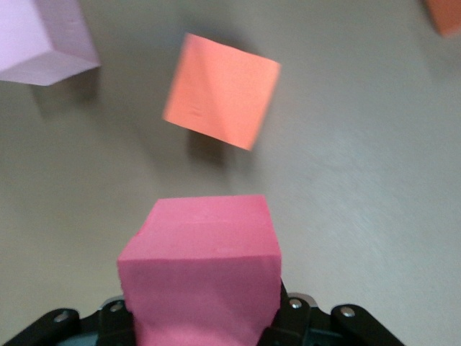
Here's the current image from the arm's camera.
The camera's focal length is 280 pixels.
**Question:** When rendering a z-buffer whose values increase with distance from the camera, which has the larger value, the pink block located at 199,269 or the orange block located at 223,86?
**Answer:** The orange block.

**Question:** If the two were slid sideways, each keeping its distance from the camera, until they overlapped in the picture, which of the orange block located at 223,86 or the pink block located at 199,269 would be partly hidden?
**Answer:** The orange block.

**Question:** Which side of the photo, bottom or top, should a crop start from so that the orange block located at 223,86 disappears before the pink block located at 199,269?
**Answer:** Top.

